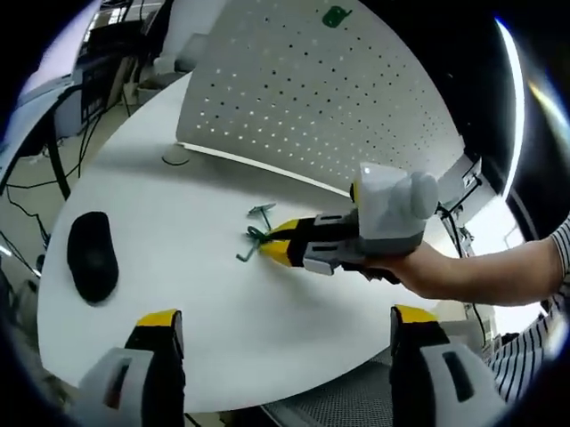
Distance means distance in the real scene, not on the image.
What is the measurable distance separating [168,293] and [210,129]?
0.847 feet

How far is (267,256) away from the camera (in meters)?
0.248

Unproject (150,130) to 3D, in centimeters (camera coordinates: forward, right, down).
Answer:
(26.9, -27.1, -18.4)

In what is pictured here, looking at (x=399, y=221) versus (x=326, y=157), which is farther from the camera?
(x=326, y=157)

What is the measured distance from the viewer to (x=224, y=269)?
0.681 feet

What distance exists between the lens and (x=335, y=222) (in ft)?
0.707

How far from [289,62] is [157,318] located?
32.3cm

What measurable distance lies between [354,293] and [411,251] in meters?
0.157

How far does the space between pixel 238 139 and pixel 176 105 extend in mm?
268

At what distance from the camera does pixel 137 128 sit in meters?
0.254

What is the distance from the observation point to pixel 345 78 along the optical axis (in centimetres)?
23.1

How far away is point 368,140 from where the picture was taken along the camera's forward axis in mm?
339

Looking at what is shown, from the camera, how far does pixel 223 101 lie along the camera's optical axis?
23.8 cm

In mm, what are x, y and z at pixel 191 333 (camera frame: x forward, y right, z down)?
(146, -94, 110)

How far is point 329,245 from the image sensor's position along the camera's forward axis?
0.193m

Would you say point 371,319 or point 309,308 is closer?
point 309,308

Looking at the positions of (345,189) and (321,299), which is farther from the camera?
(345,189)

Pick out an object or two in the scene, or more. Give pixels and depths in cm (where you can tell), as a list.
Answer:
- black mouse (92, 256)
- pegboard (312, 89): 24.4 cm
- white counter (179, 267): 18.0 cm
